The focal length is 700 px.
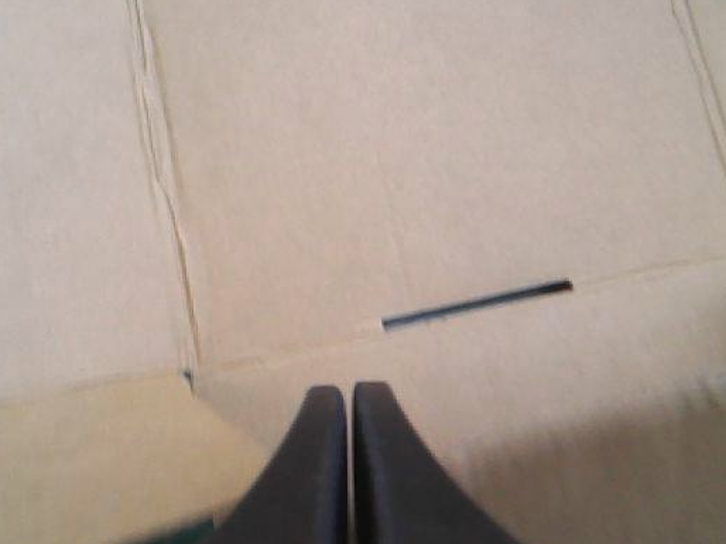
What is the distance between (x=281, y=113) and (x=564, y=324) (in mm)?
115

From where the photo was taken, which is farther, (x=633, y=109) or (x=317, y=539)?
(x=633, y=109)

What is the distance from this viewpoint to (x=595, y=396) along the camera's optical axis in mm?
221

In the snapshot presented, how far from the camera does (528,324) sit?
0.23 meters

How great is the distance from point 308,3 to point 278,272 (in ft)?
0.32

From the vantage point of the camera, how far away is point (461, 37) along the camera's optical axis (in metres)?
0.25

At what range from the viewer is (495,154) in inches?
9.38

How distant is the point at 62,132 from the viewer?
22.4cm

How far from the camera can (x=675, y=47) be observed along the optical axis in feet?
0.84

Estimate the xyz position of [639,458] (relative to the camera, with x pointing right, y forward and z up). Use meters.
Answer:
(0.083, 0.218, -0.056)

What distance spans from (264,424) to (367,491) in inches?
4.89

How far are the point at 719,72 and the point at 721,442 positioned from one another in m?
0.13

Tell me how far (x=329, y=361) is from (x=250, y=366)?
0.079 feet

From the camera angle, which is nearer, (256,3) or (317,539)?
(317,539)

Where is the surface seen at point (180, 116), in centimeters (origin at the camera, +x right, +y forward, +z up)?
(-6.1, 22.9, 5.2)

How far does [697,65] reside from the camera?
0.26 meters

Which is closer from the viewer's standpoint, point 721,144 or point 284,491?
point 284,491

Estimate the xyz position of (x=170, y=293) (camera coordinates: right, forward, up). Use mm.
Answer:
(-60, 215, -7)

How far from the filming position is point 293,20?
9.55 inches

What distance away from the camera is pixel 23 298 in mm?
210

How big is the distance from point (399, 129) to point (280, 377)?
0.303 feet
